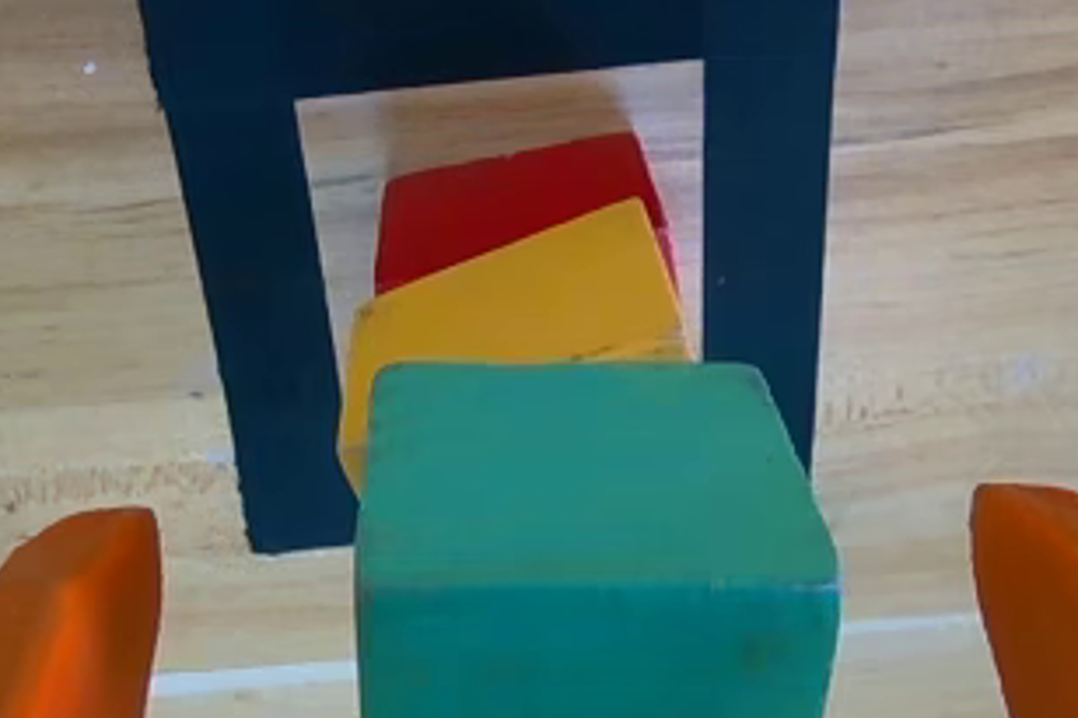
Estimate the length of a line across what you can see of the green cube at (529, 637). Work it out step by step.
True span: about 3.8 cm
Edges: (358, 637), (834, 637)
Span in the image = 834 - 358 = 476 px
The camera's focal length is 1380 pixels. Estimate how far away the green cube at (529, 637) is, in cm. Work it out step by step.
Distance from the camera = focal length * true span / span in the image = 1380 * 3.8 / 476 = 11.0 cm
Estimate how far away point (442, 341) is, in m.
0.164
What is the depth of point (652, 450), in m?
0.124
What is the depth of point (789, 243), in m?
0.223
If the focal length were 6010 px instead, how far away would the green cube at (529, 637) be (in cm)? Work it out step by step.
Distance from the camera = focal length * true span / span in the image = 6010 * 3.8 / 476 = 48.0 cm
